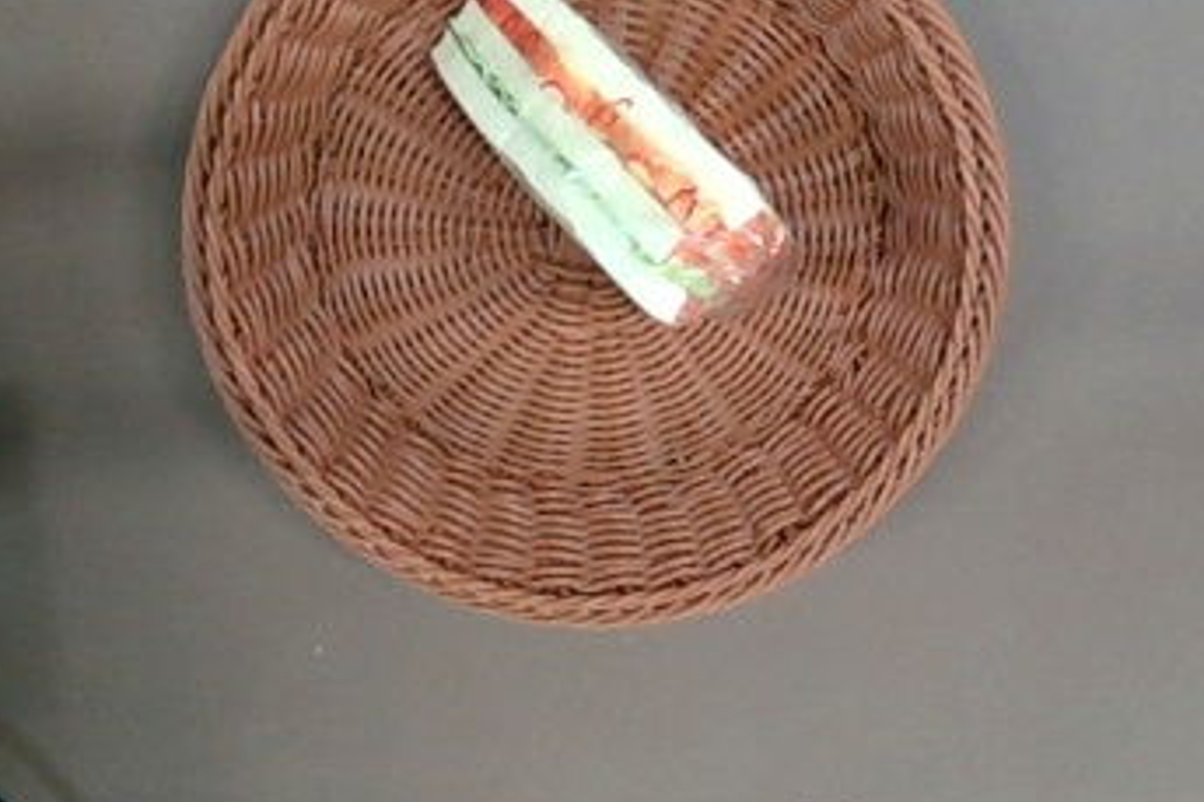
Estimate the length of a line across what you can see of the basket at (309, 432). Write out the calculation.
Physical size ≈ 29.3 cm
Edge pixels: (183, 224), (1009, 224)
Size in the image = 1009 - 183 = 826 px
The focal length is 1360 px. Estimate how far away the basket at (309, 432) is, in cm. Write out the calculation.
Depth = focal length × physical size / size in the image = 1360 × 29.3 / 826 = 48.2 cm
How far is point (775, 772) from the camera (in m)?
0.60
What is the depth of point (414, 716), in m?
0.60
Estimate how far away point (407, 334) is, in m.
0.54
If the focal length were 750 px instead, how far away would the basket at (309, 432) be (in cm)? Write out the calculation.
Depth = focal length × physical size / size in the image = 750 × 29.3 / 826 = 26.6 cm
